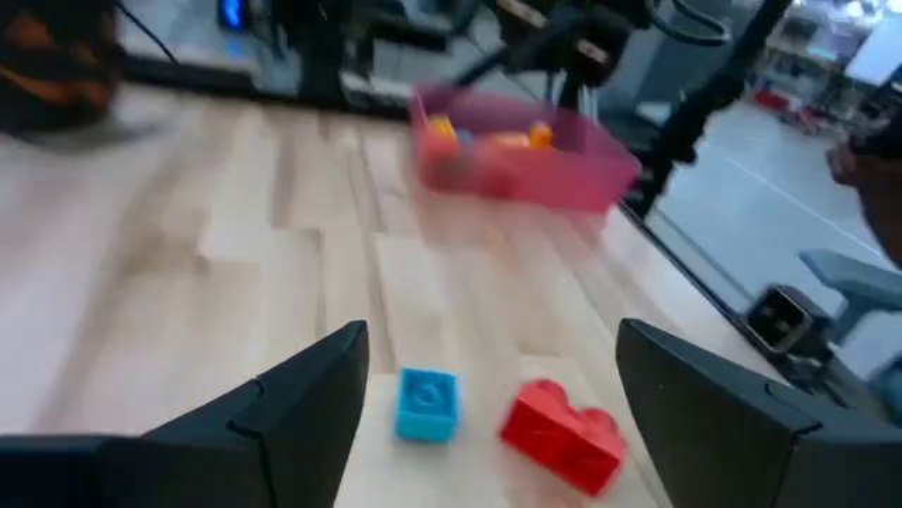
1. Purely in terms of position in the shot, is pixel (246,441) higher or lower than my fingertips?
lower
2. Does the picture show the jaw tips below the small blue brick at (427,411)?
no
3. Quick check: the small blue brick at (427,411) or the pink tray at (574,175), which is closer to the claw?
the small blue brick
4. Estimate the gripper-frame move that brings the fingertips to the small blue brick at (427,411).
2.5 cm to the left, then 10.3 cm down, then 10.3 cm forward
